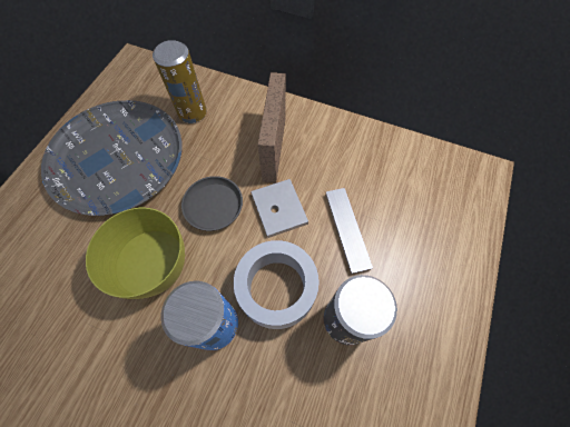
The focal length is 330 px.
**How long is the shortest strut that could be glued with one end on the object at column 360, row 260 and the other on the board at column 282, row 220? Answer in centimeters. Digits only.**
4.0

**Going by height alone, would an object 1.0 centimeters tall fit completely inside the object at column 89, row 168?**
yes

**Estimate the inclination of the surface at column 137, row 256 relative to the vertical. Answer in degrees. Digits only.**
90

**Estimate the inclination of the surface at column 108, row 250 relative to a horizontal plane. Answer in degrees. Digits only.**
76

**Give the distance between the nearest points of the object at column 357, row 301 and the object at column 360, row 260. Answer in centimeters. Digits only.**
3.0

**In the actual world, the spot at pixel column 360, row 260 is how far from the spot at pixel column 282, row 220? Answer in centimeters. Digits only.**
13.0

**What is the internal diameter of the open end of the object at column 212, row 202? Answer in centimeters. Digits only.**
9.0

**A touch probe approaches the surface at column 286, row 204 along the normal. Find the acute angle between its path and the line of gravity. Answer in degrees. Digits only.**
0

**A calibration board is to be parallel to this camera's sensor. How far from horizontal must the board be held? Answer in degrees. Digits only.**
25

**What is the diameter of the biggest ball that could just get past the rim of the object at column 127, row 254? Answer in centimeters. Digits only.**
12.0

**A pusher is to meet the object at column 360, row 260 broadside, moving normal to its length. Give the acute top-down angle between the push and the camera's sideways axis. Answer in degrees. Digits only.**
12

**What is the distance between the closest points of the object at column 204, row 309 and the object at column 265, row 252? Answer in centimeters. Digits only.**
1.0

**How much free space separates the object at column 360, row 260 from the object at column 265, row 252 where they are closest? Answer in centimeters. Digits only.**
5.3

